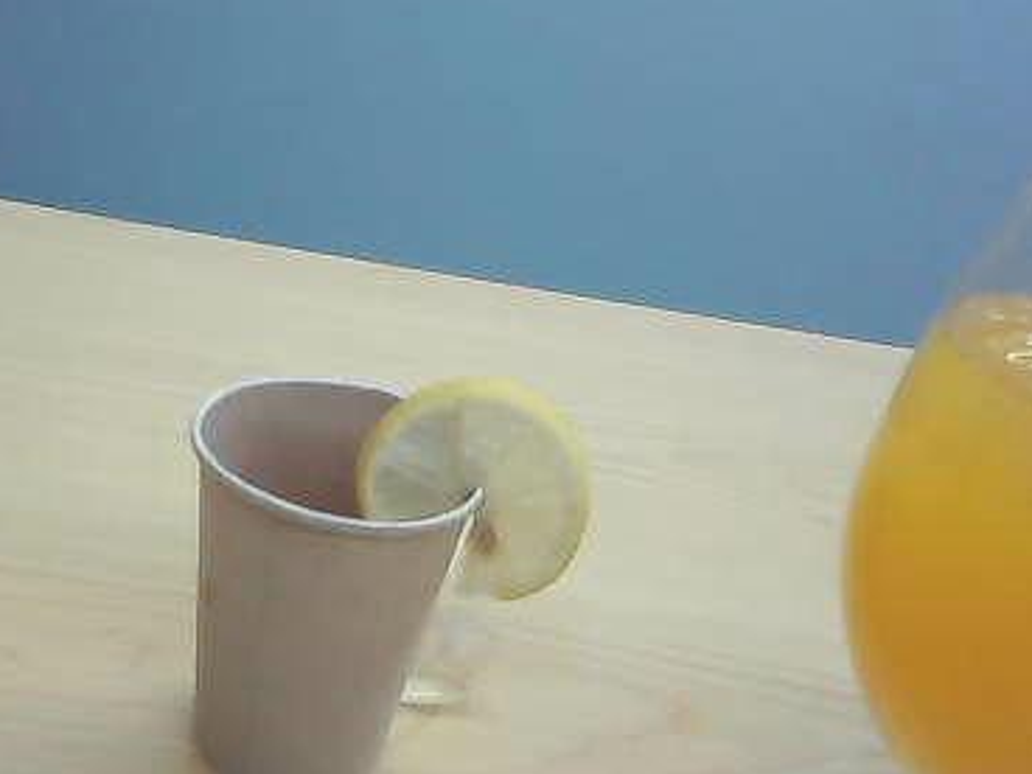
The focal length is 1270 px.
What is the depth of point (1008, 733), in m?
0.20
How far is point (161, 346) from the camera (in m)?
0.57
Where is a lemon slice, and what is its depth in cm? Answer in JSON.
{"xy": [464, 436], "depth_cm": 31.0}
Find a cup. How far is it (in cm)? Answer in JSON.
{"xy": [315, 595], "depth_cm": 29.6}
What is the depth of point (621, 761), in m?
0.37
